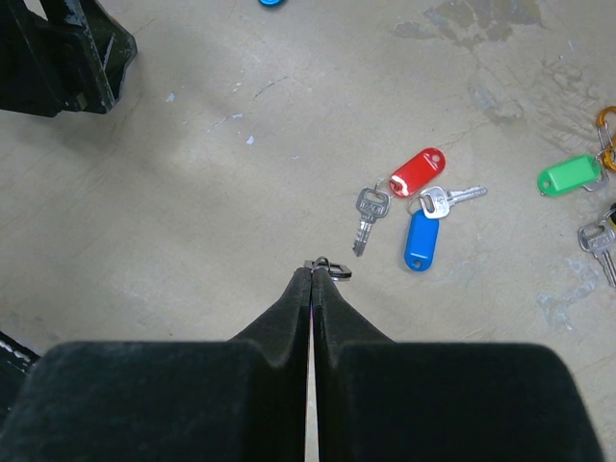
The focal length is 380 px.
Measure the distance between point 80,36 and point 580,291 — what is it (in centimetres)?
37.7

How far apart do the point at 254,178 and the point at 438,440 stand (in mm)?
277

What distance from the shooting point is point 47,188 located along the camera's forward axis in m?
0.293

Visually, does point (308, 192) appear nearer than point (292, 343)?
No

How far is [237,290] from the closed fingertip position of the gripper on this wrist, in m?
0.156

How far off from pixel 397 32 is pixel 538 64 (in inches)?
4.48

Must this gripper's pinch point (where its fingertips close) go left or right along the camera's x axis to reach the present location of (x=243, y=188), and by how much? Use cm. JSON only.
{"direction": "left", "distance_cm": 5.4}

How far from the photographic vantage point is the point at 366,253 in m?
0.292

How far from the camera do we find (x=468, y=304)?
292mm

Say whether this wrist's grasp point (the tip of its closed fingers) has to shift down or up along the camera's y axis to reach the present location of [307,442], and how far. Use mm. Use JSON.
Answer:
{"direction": "down", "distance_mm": 35}

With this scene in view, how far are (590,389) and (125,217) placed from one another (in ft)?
1.267

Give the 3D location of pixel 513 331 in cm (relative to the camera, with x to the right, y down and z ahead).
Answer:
(15.5, 7.4, 29.1)

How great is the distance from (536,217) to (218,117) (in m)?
0.260

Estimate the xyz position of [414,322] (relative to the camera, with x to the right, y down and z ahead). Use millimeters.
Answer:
(77, 67, 292)

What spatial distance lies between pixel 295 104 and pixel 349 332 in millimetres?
245

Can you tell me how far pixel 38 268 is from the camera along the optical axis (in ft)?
0.960

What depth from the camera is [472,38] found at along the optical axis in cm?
29.4

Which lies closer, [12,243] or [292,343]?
[292,343]

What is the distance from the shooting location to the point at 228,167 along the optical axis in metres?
0.293

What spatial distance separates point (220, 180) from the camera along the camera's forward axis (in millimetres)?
293

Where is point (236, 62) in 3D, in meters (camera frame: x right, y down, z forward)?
(-0.061, -0.136, 0.294)

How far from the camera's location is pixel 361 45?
0.294 metres

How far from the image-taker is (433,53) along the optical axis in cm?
29.4

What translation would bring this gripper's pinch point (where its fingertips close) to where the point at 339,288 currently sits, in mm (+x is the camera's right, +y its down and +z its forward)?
(20, 24, 143)
